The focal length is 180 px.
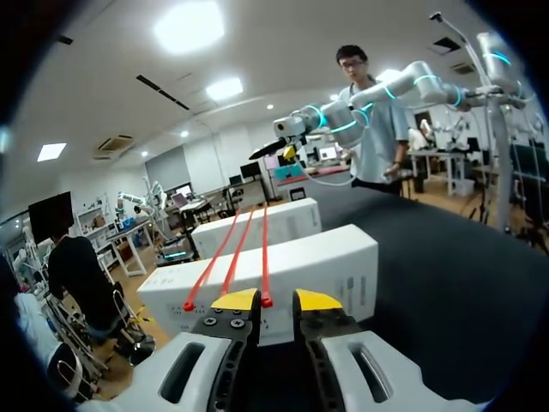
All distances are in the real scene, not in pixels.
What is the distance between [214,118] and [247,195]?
2332 mm

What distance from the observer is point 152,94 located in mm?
1797

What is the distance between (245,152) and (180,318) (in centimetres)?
514.1

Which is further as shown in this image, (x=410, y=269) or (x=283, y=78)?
(x=283, y=78)

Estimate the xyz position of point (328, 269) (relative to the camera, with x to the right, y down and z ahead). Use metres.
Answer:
(0.046, 0.053, 0.157)

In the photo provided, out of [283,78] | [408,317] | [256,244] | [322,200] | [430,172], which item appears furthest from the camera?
[430,172]

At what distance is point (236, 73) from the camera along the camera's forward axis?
222.0 cm

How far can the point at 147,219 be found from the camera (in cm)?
251.4

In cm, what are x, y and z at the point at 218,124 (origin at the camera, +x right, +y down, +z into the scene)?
(-161.1, -232.4, 428.2)

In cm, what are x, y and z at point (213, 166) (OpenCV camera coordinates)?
(-192.4, -131.9, 500.0)

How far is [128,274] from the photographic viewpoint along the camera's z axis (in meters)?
2.225

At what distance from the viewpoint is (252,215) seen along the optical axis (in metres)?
0.389

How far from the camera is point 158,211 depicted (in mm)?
2476

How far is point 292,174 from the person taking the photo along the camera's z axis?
230.6 centimetres

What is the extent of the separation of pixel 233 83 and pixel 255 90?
68.0cm

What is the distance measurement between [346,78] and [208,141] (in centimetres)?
408.4

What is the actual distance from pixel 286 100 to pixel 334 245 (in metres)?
4.604

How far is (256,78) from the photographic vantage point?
8.483ft

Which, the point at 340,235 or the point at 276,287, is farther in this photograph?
the point at 340,235

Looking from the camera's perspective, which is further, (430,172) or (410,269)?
(430,172)

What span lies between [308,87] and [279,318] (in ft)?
14.737

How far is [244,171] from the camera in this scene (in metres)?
4.709

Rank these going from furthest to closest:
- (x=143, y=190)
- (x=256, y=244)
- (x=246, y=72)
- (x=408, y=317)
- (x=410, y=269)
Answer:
(x=143, y=190) → (x=246, y=72) → (x=256, y=244) → (x=410, y=269) → (x=408, y=317)
